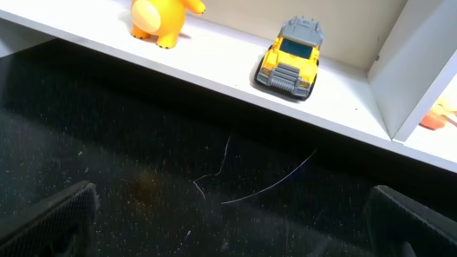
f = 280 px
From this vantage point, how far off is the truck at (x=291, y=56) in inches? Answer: Somewhere near 11.6 in.
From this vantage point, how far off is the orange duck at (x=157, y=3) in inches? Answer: Somewhere near 12.4 in.
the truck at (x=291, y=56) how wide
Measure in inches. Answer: That'd be about 2.1 in.
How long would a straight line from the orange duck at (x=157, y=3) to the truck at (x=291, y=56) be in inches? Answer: About 6.3 in, straight-line.
